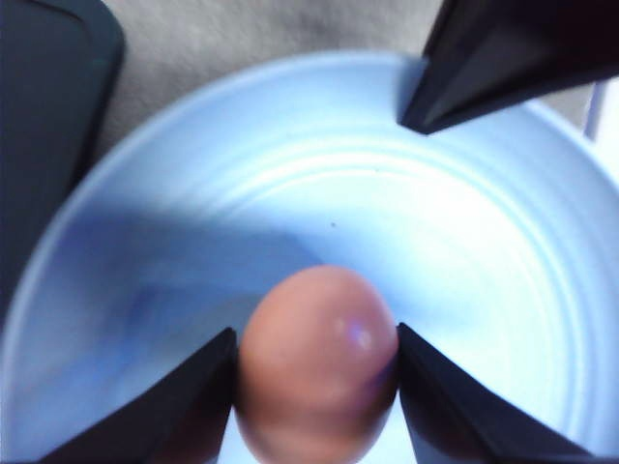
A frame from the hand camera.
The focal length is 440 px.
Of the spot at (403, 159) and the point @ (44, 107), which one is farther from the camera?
It would be the point @ (44, 107).
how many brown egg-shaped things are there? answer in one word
one
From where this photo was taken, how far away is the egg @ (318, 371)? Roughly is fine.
It's roughly 10cm from the lens.
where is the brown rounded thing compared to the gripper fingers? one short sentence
it's between the two black gripper fingers.
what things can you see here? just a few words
a brown egg-shaped object, a pale blue dish, black gripper fingers, dark objects at the edges
